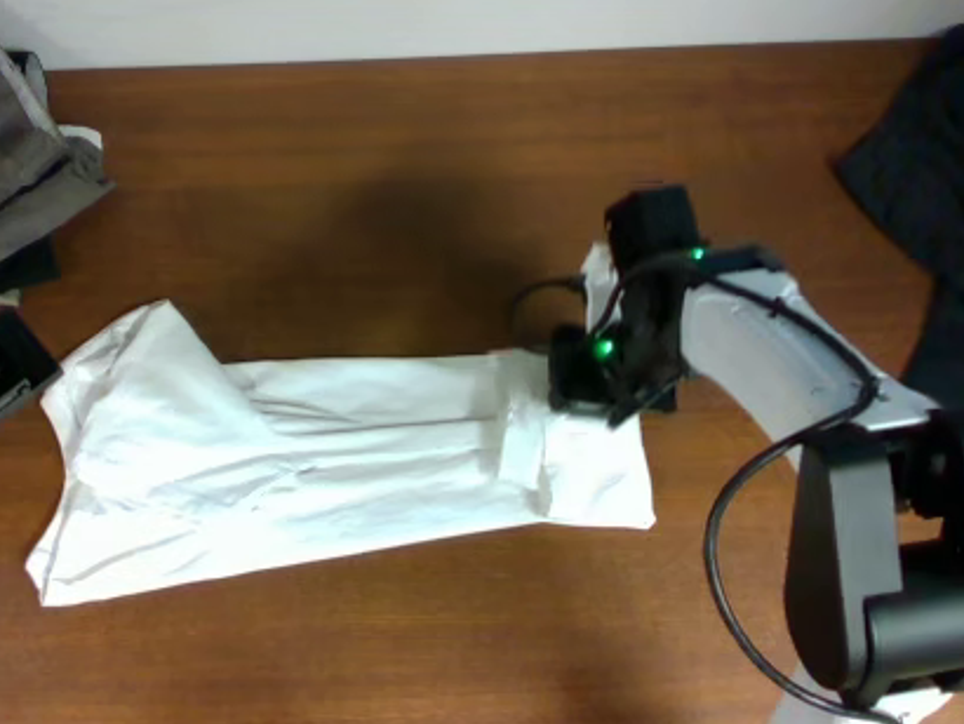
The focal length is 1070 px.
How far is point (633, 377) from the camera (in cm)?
79.3
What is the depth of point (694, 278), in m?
0.666
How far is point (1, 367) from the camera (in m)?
0.719
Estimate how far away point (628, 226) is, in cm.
77.7
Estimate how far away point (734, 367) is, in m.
0.621
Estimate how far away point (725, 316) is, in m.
0.627
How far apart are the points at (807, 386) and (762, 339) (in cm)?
5.4
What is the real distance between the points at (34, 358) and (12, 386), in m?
0.033
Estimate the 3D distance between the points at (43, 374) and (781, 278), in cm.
48.8
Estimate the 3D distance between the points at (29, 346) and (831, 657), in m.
0.533
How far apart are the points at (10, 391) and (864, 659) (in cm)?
52.8
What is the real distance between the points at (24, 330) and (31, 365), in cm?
2.7
